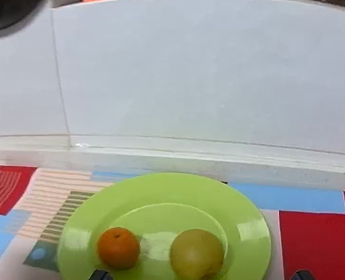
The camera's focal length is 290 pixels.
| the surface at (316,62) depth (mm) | 303 |
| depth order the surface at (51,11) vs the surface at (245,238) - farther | surface at (51,11) |
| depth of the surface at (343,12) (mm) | 269 |
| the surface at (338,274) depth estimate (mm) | 239 |
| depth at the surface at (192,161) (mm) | 379 |
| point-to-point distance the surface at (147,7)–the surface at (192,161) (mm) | 202 |
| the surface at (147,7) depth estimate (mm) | 318 |
